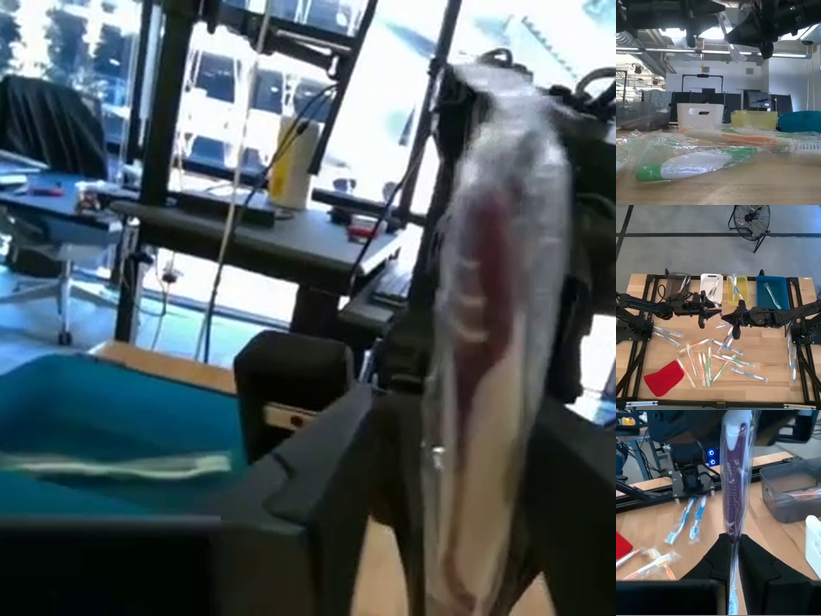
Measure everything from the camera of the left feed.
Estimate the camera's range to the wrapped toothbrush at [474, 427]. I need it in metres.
0.085 m.

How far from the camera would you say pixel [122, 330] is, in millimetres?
2239 mm.

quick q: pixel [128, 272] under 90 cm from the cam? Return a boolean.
False

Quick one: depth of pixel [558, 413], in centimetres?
8.6 cm.

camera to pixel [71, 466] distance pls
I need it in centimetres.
50.2 cm.

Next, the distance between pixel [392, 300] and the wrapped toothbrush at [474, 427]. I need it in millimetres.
915 mm.

